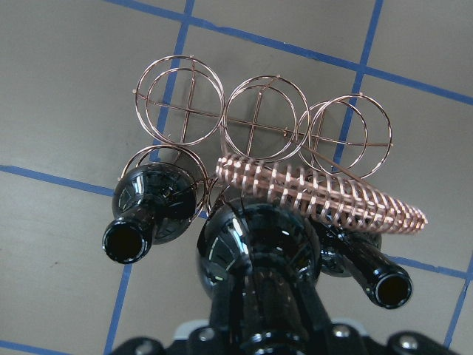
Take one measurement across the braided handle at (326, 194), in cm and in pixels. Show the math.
True span ~ 9.3 cm
Edge pixels: (217, 161), (424, 225)
Apparent span = sqrt((424 - 217)**2 + (225 - 161)**2) = 217 px
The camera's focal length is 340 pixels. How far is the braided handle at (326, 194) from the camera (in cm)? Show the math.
Distance from the camera = focal length * true span / apparent span = 340 * 9.3 / 217 = 14.6 cm
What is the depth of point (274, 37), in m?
0.44
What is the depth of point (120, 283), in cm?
46.3
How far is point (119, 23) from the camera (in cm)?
42.5
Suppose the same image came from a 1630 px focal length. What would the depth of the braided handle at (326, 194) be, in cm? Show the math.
Distance from the camera = focal length * true span / apparent span = 1630 * 9.3 / 217 = 69.9 cm
